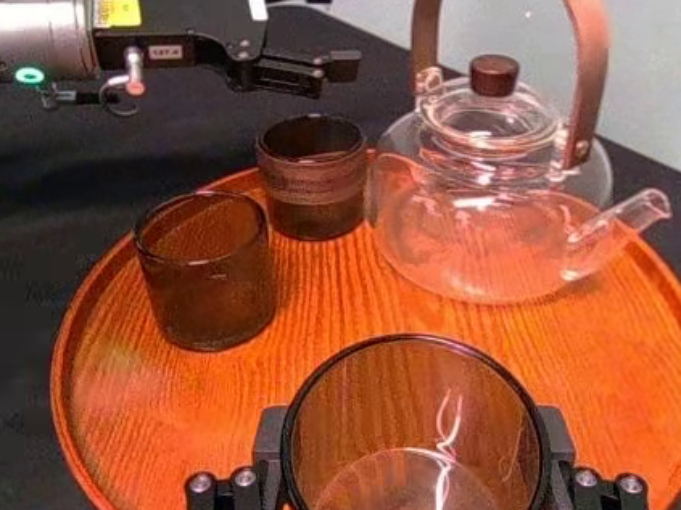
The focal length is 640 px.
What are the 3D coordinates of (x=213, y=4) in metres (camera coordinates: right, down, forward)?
(-0.077, -0.153, 0.386)

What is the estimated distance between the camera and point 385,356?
0.619ft

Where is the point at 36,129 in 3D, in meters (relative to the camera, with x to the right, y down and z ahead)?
(-0.273, -0.114, 0.588)

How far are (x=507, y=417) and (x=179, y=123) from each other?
0.480 m

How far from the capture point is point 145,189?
19.34 inches

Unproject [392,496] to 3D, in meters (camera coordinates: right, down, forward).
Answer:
(0.016, 0.073, 0.193)

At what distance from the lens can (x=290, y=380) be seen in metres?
0.321

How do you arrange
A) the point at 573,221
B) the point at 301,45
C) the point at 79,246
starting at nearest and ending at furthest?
the point at 573,221 → the point at 79,246 → the point at 301,45

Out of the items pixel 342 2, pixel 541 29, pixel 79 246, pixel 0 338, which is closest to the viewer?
pixel 0 338

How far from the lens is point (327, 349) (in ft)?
1.104

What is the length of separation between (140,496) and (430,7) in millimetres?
292

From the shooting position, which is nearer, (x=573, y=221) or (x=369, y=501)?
(x=369, y=501)

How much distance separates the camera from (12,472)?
0.956 feet

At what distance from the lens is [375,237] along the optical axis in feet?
1.229

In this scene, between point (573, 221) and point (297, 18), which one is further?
point (297, 18)

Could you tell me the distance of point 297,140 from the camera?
1.446 feet

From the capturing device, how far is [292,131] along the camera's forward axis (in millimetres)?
436

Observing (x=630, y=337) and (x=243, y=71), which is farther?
(x=243, y=71)

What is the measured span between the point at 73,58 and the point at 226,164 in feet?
0.552

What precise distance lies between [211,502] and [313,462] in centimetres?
4.0

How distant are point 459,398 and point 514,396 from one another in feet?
0.064

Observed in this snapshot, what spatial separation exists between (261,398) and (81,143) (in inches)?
13.77

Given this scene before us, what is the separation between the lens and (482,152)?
32.5 cm
